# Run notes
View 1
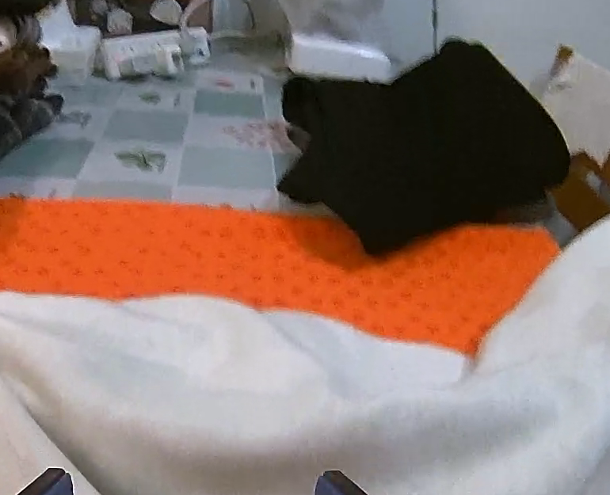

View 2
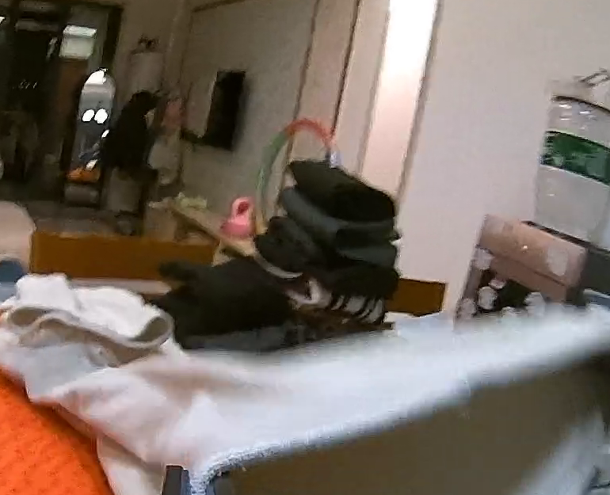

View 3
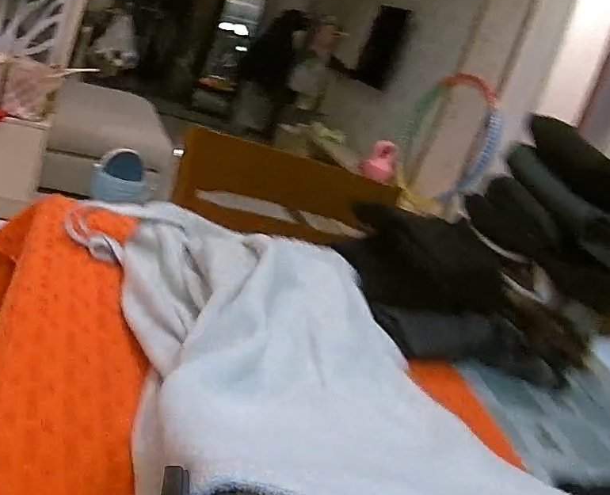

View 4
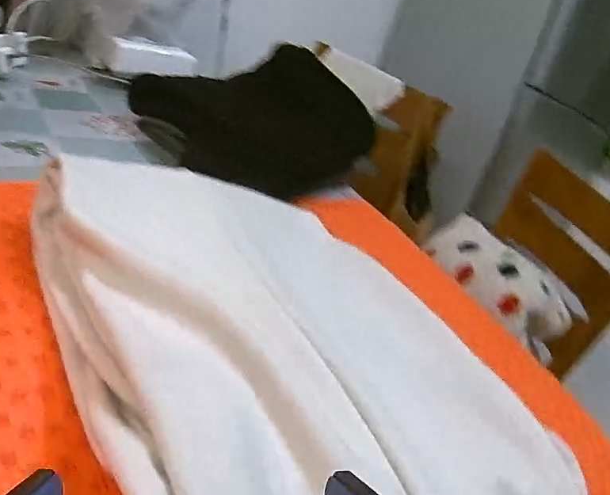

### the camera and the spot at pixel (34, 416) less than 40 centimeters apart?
Yep

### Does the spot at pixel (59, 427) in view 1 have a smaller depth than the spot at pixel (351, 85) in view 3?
Yep

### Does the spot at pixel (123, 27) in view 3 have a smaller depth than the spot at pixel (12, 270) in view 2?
Nope

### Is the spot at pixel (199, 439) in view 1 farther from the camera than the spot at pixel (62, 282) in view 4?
Nope

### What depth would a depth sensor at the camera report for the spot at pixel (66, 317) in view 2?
Around 73.1 centimeters

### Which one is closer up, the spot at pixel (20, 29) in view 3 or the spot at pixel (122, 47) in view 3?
The spot at pixel (20, 29) in view 3

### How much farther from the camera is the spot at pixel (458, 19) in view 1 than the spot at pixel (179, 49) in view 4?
26.3 centimeters

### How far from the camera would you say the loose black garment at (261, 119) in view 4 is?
Around 68.2 centimeters

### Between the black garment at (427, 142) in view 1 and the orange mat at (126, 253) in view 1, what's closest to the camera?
The orange mat

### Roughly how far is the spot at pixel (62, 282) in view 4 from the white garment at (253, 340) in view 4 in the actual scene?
Around 14.5 centimeters

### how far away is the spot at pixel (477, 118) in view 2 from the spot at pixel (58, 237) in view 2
Around 118.5 centimeters

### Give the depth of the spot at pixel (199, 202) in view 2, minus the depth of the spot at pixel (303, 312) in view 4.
442.7 centimeters

